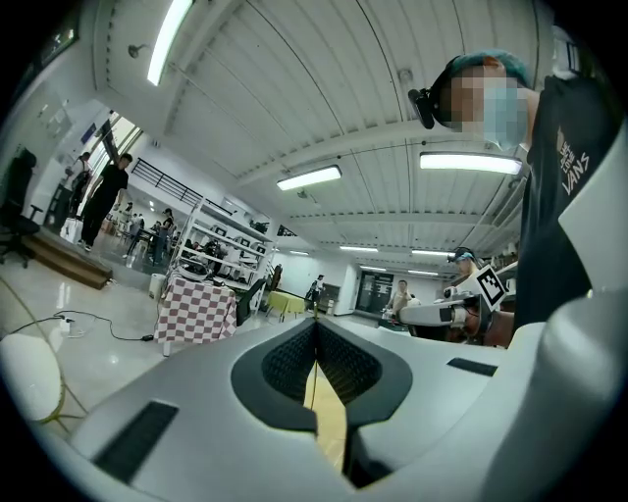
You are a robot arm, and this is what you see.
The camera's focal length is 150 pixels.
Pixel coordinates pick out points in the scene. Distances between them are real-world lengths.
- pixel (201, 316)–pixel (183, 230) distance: 214 centimetres
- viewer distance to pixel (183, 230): 233 centimetres
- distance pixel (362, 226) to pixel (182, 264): 404 centimetres
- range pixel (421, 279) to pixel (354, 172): 451 centimetres
